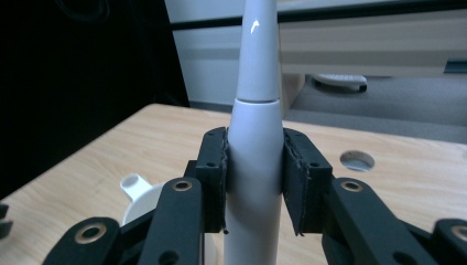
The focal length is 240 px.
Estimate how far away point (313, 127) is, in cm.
47.2
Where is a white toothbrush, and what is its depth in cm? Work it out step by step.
Location: (253, 166)
Edges: (228, 131), (282, 133)
Apparent span = sqrt((282 - 228)**2 + (133 - 131)**2) = 54 px
Actual span ~ 2.0 cm
Depth = focal length * actual span / apparent span = 240 * 2.0 / 54 = 8.9 cm
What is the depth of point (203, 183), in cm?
7.4
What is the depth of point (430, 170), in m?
0.339
